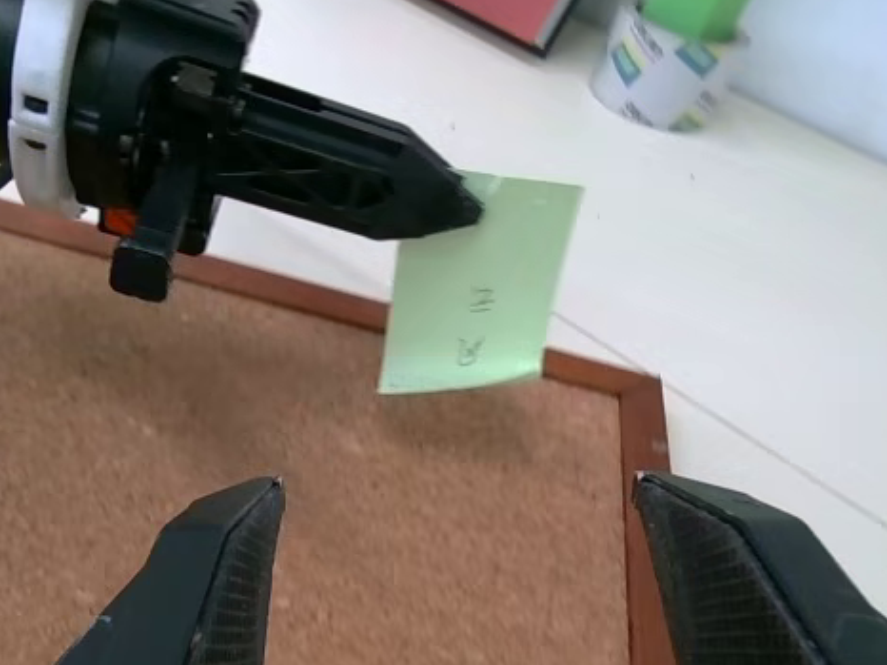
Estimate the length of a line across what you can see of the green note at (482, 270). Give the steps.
Real span ≈ 6.9 cm
Opposite edges: (466, 388), (496, 176)
Span in pixels = √((496 - 466)² + (388 - 176)²) = 214 px
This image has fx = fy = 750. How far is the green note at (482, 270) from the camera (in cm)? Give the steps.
Depth = focal length × real span / span in pixels = 750 × 6.9 / 214 = 24.2 cm
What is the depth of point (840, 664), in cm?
6.1
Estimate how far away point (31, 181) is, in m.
0.186
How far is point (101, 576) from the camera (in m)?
0.198
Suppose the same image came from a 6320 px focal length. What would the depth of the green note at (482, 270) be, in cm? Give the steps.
Depth = focal length × real span / span in pixels = 6320 × 6.9 / 214 = 203.8 cm
